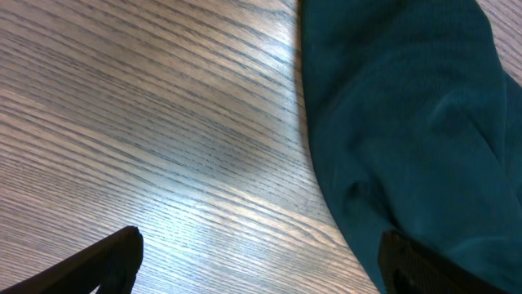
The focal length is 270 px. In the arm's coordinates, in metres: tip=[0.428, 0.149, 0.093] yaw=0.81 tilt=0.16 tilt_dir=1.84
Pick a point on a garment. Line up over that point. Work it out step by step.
Garment: pixel (413, 95)
Going straight down, the gripper lands at: (248, 152)
Gap right in the picture ≈ 0.113 m
Gap up in the picture ≈ 0.040 m
Picture right, in the arm's axes = (cos(yaw), sin(yaw)) = (cos(0.81), sin(0.81)) = (0.689, 0.724)
Picture up, in the arm's axes = (-sin(yaw), cos(yaw)) = (-0.724, 0.689)
Move = gap right × picture right + gap up × picture up = 0.113 × (0.689, 0.724) + 0.040 × (-0.724, 0.689) = (0.049, 0.109) m
Goal = tip + move = (0.428, 0.149) + (0.049, 0.109) = (0.477, 0.258) m
Distance to move = √(0.049² + 0.109²) = 0.120 m
Lined up already (within 0.02 m)? 0.120 ≥ 0.02, so no
